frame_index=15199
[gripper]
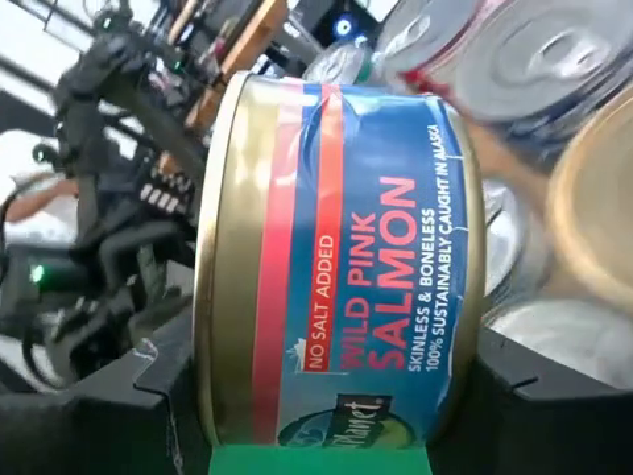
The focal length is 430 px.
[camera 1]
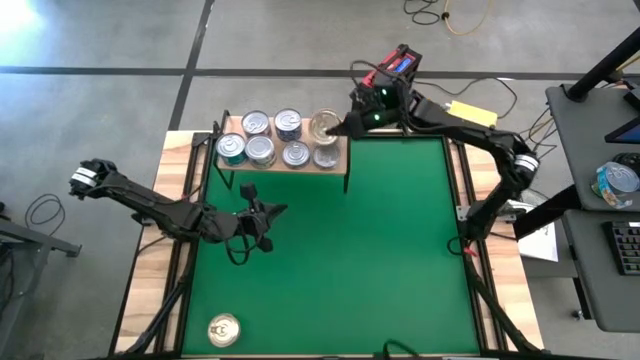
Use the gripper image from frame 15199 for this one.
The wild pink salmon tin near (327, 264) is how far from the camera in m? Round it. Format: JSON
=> {"value_m": 0.07}
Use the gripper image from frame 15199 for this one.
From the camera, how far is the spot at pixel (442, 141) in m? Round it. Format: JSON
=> {"value_m": 0.08}
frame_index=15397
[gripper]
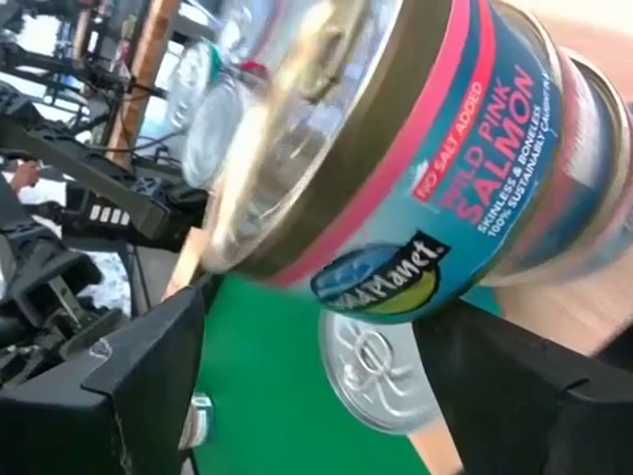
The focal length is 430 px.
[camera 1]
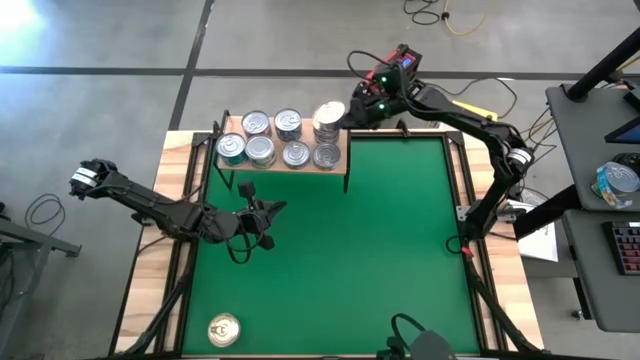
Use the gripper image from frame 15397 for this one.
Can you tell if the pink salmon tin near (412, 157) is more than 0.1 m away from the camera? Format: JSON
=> {"value": false}
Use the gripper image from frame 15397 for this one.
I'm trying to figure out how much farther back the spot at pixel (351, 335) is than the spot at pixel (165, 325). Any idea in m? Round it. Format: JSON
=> {"value_m": 0.14}
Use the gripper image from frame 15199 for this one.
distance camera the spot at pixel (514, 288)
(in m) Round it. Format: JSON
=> {"value_m": 0.21}
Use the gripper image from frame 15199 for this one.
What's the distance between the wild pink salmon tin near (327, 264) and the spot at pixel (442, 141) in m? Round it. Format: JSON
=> {"value_m": 0.03}
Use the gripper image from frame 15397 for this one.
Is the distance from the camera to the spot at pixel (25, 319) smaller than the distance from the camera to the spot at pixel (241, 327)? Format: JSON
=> {"value": true}
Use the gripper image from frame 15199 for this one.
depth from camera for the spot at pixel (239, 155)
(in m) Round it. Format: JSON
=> {"value_m": 0.07}
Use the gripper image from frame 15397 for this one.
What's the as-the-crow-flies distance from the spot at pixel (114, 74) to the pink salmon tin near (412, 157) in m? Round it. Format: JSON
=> {"value_m": 1.70}
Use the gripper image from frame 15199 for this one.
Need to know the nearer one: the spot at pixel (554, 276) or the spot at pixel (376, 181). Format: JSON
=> {"value": "spot at pixel (376, 181)"}
